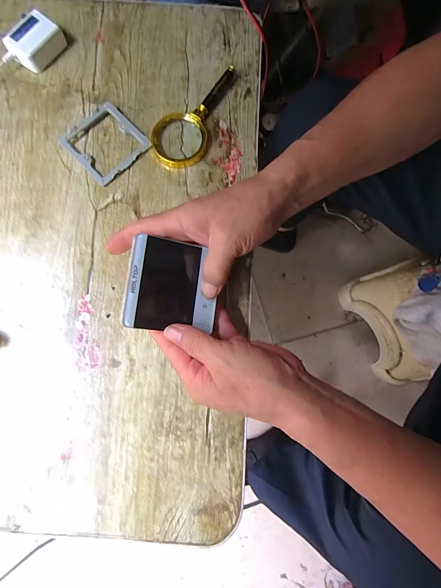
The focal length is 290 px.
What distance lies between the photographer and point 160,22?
15.85 inches

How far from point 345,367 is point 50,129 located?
2.696 feet

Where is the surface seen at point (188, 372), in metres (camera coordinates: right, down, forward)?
(-0.028, 0.069, 0.256)

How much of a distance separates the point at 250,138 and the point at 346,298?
56.1 cm

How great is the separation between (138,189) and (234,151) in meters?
0.131

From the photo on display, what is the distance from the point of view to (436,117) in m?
0.293

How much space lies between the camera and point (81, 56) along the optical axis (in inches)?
15.50

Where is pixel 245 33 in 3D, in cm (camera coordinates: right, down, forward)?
(3.6, -36.7, 41.3)

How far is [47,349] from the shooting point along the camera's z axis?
33.1cm

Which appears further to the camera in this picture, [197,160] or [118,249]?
[197,160]

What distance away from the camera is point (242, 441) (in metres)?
0.315

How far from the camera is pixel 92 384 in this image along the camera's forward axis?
0.322 meters

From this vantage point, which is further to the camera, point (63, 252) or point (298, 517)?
point (298, 517)

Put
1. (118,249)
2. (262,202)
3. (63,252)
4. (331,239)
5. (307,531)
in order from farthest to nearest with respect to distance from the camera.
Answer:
(331,239), (307,531), (63,252), (118,249), (262,202)

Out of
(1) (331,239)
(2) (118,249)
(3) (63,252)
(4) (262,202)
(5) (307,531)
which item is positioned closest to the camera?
(4) (262,202)

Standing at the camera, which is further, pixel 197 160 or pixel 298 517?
pixel 298 517

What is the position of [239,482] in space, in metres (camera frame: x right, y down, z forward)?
(0.020, 0.198, 0.307)

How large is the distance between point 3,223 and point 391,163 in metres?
0.450

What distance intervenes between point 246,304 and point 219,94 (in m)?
0.274

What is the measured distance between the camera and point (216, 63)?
0.401 meters

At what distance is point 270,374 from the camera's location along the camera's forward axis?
8.97 inches

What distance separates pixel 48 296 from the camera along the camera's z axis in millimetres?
341

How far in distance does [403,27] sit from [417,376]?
0.852m
